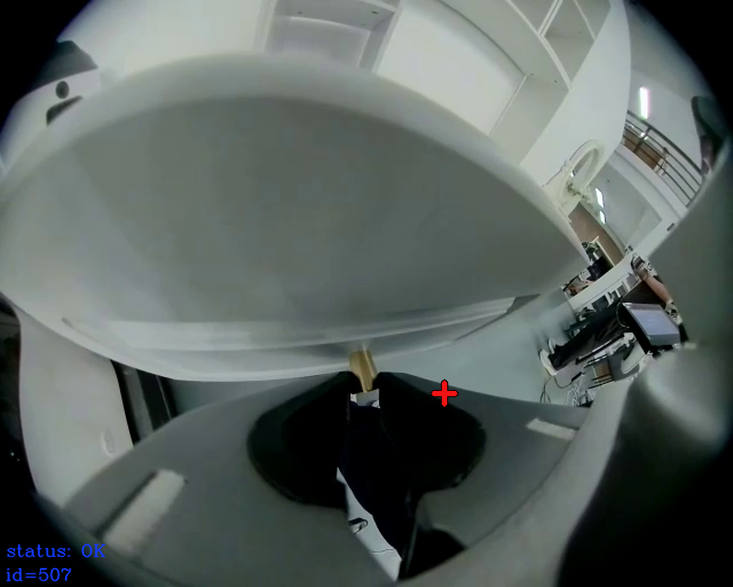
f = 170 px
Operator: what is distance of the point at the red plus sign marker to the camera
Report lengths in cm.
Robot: 4.9 cm
